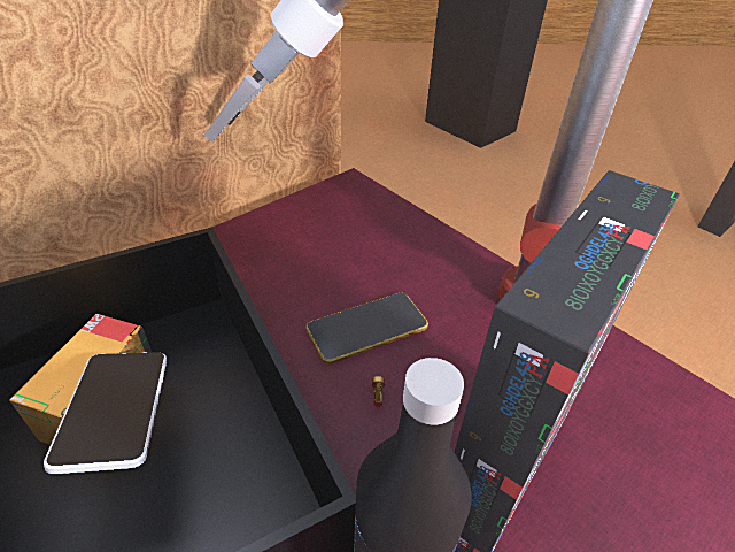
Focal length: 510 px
- Could you estimate how far the box at (550, 345) is from the camera?
(1) 0.283 m
(2) 0.509 m
- 1
- Could you estimate how far the bottle at (416, 472) is from the camera?
(1) 0.294 m
(2) 0.136 m
- 1
- Could you estimate how far point (470, 227) is from the camera?
(1) 0.952 m
(2) 1.944 m
- 2
- Could you estimate how far the phone at (109, 414) is from the camera?
(1) 0.881 m
(2) 0.462 m
(3) 0.243 m
(4) 0.127 m
- 2
- Could you estimate how far point (109, 493) is from the camera?
(1) 0.244 m
(2) 0.513 m
(3) 1.077 m
- 2
